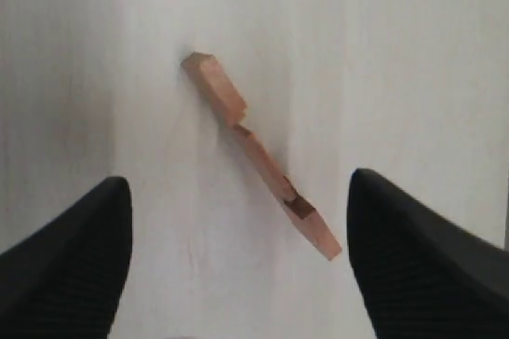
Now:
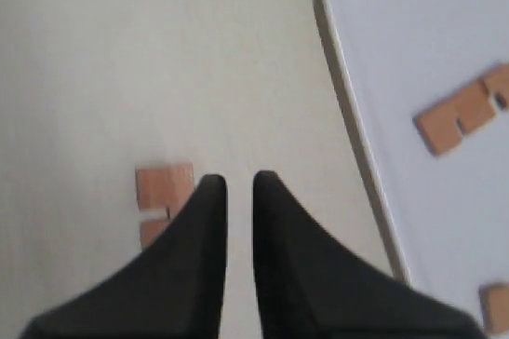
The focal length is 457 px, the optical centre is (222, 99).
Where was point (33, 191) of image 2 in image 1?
[107, 20]
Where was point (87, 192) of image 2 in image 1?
[177, 39]
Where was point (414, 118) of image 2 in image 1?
out of view
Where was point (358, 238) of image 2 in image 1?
[490, 178]
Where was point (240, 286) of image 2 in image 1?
[337, 201]
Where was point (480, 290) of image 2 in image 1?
out of view
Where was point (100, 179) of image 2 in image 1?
[196, 26]
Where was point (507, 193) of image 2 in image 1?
out of view
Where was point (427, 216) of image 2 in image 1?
out of view
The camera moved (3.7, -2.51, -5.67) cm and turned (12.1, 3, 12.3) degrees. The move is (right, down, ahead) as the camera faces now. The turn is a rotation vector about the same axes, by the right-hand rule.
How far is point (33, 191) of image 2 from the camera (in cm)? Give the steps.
In image 1: (107, 20)
Lens distortion: small
Without the rotation = (107, 20) rotated by (-12.1, -3, -12.3) degrees = (78, 145)
Shift in y = 145 - 191 = -46 px
Pixels from centre = 145 - 99 = 46 px
Depth = (focal length * move down - pixels from centre * move ahead) / shift = (457 * (-2.51) - 46 * (-5.67)) / (-46) = (-1147.07 - (-260.82)) / (-46) = -886.25 / (-46) = 19.3 cm
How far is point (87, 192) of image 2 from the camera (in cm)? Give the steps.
In image 1: (177, 39)
Lens distortion: small
Without the rotation = (177, 39) rotated by (-12.1, -3, -12.3) degrees = (152, 149)
Shift in x = 152 - 87 = 65 px
Pixels from centre = 152 - 222 = -70 px
Depth = (focal length * move right - pixels from centre * move ahead) / shift = (457 * 3.7 - (-70) * (-5.67)) / 65 = (1690.9 - 396.9) / 65 = 1294 / 65 = 19.9 cm
